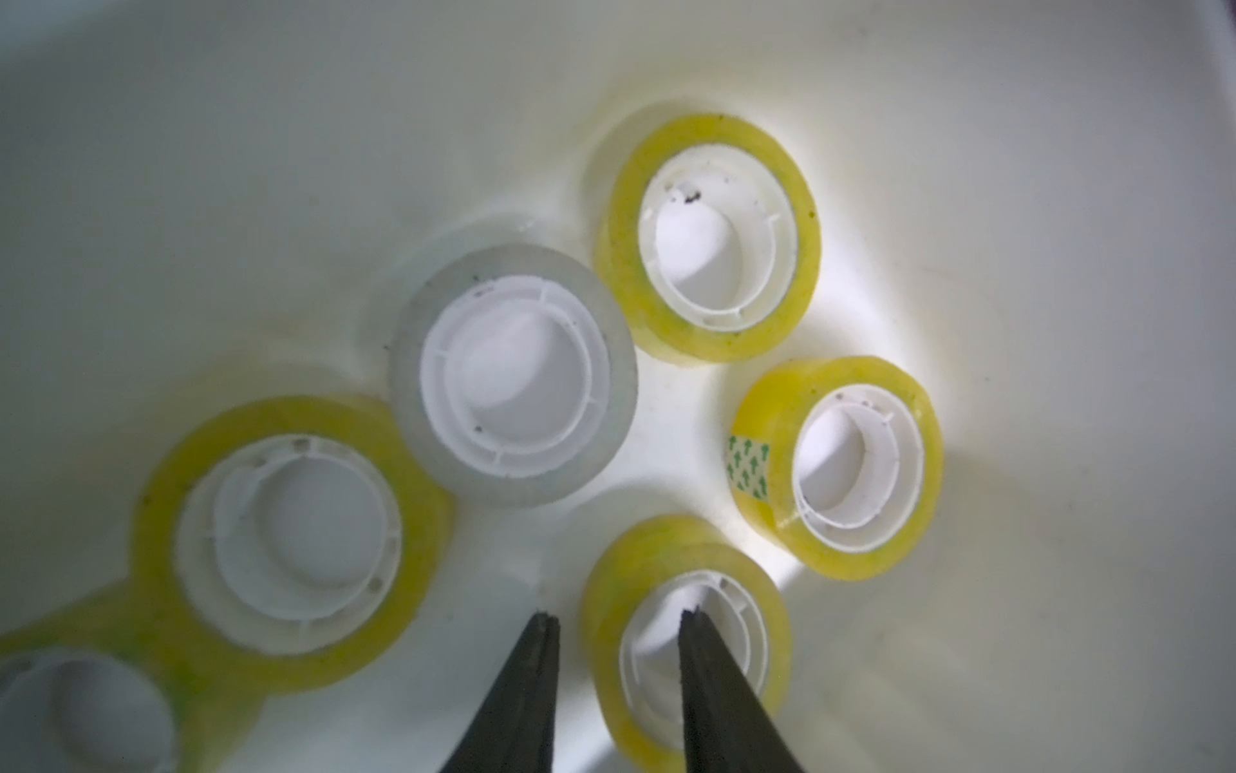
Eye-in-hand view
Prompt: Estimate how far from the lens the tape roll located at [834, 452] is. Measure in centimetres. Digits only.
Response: 11.7

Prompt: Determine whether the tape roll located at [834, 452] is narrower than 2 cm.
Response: no

